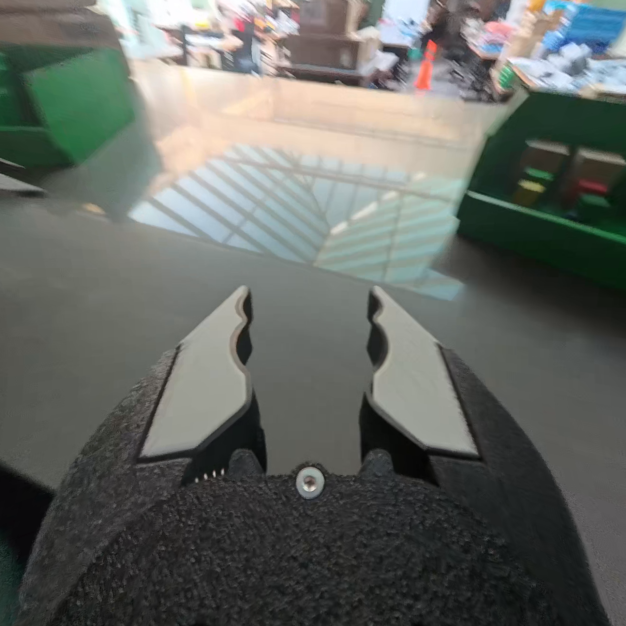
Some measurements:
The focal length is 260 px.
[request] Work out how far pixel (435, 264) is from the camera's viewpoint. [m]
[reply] About 0.283 m from the camera.
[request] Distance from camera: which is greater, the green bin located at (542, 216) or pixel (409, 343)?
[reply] The more distant is the green bin located at (542, 216).
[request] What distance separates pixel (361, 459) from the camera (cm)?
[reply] About 16.1 cm from the camera.
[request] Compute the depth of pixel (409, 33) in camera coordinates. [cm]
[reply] The camera is 465.6 cm from pixel (409, 33).
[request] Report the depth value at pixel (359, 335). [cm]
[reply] Looks like 22.1 cm.
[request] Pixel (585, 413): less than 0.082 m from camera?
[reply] no
